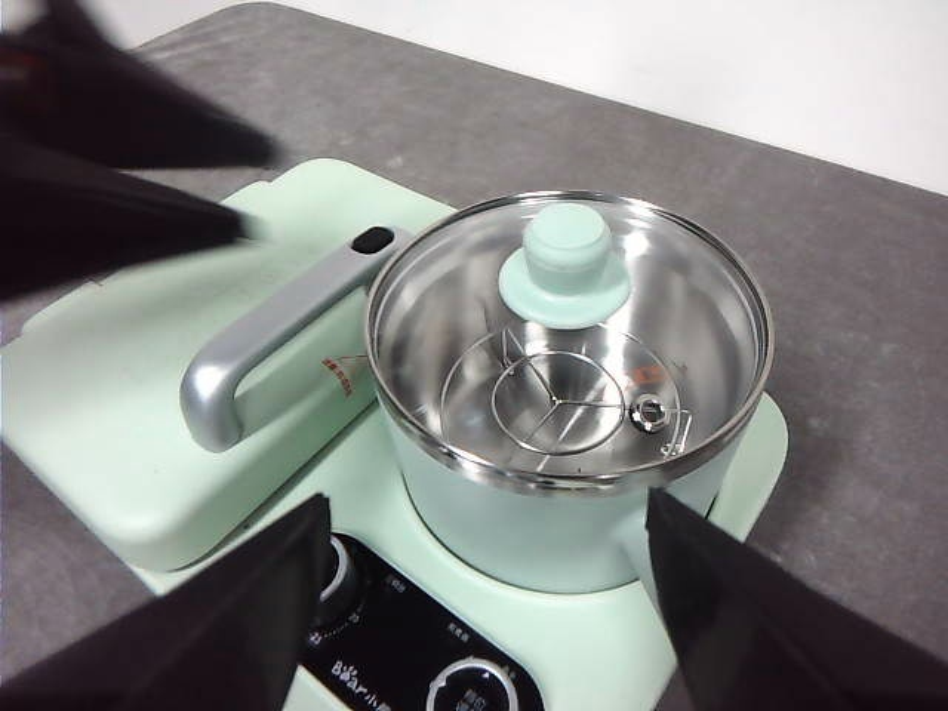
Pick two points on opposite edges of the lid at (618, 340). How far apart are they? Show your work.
Real span ≈ 15.0 cm
Endpoints: (369, 340), (770, 340)
Apparent span = 770 − 369 = 401 px
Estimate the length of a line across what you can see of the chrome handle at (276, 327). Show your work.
Real span ≈ 11.0 cm
Endpoints: (190, 430), (346, 244)
Apparent span = √((346 − 190)² + (430 − 244)²) = 243 px
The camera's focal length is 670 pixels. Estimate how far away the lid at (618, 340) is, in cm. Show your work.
Distance from the camera = focal length × real span / apparent span = 670 × 15.0 / 401 = 25.1 cm
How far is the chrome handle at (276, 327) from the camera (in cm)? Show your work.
Distance from the camera = focal length × real span / apparent span = 670 × 11.0 / 243 = 30.3 cm
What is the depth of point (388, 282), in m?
0.279
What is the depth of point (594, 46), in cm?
64.7
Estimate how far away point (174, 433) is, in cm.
29.7
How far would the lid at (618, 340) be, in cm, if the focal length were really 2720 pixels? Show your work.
Distance from the camera = focal length × real span / apparent span = 2720 × 15.0 / 401 = 101.7 cm
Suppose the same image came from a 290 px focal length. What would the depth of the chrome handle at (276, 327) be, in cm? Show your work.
Distance from the camera = focal length × real span / apparent span = 290 × 11.0 / 243 = 13.1 cm
